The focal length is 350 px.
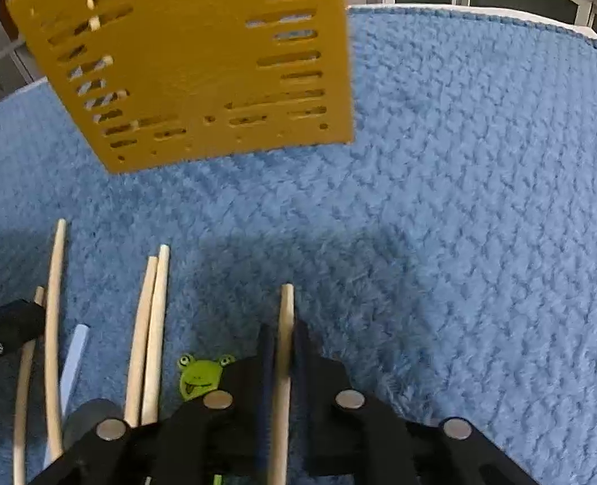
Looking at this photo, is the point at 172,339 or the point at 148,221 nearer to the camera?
the point at 172,339

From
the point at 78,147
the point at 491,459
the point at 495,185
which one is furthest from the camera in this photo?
the point at 78,147

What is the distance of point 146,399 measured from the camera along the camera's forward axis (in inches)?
4.60

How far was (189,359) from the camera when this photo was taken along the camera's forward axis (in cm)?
12.4

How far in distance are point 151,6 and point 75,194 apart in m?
0.13

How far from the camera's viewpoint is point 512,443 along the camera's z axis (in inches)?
3.76

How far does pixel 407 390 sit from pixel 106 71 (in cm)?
19.0

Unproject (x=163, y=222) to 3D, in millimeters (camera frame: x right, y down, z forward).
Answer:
(-68, -10, 168)

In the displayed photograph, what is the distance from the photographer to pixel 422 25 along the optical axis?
256mm

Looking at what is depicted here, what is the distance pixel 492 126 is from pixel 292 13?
135mm

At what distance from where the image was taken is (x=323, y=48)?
5.35 inches

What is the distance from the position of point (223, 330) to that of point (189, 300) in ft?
0.07

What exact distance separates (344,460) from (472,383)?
74 millimetres

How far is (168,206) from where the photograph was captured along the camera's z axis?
0.17 metres

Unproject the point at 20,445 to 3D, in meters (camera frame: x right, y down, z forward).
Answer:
(-0.133, 0.099, 0.106)

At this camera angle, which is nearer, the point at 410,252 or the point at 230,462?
the point at 230,462

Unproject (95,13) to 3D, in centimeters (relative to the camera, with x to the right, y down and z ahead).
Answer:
(-8.6, -10.0, 10.8)

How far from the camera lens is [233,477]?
103 millimetres

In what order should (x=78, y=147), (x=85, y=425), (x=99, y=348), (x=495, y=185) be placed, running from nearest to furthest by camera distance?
(x=85, y=425) → (x=99, y=348) → (x=495, y=185) → (x=78, y=147)

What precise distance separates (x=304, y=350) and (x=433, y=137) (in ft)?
0.46

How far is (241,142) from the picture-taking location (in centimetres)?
18.0

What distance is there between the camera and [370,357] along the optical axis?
4.82 inches

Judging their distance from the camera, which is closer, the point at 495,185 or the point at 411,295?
the point at 411,295
